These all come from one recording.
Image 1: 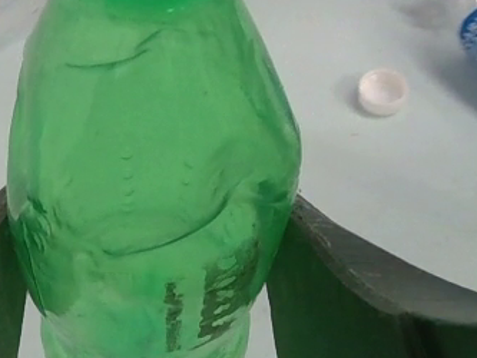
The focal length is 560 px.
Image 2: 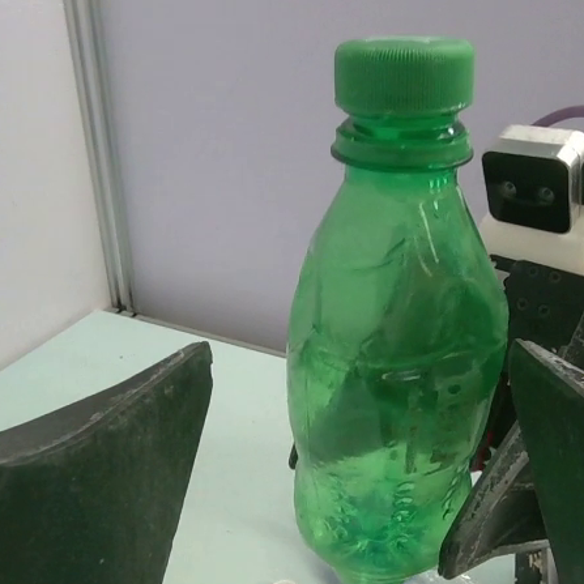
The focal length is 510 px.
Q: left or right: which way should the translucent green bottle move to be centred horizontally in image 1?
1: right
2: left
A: 1: right
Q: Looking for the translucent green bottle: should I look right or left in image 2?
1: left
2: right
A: 2: right
